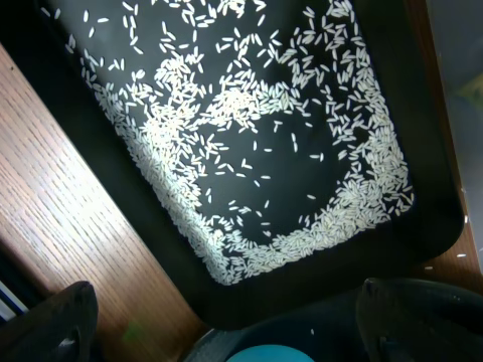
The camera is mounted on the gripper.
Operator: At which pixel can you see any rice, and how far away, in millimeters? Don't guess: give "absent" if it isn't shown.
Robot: [255, 131], 216 mm
